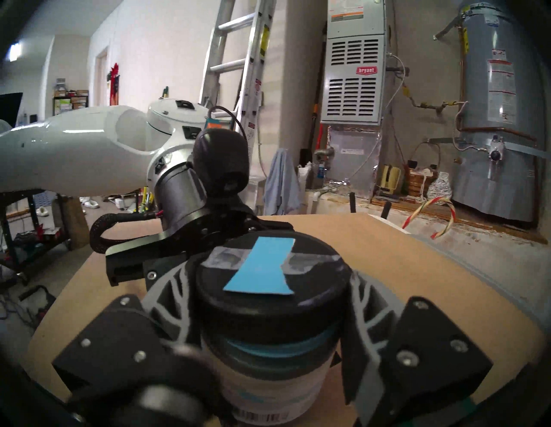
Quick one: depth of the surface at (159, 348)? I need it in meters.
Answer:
0.051 meters
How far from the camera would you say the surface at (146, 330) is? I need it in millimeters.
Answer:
57 millimeters
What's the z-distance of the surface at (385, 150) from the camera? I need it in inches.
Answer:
60.4 inches
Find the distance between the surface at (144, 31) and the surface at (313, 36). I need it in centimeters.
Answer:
228.5 centimeters
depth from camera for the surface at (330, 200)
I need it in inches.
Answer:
52.1 inches
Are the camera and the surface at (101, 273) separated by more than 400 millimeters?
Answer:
no
